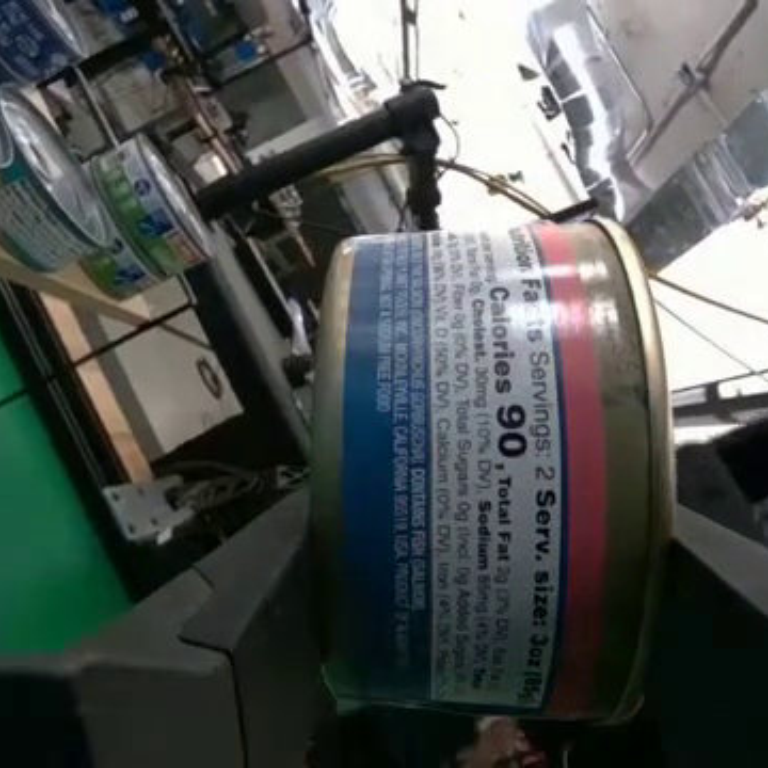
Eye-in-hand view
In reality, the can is 4.4 cm wide.
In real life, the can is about 6.5 cm long.
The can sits 8.2 cm from the camera.
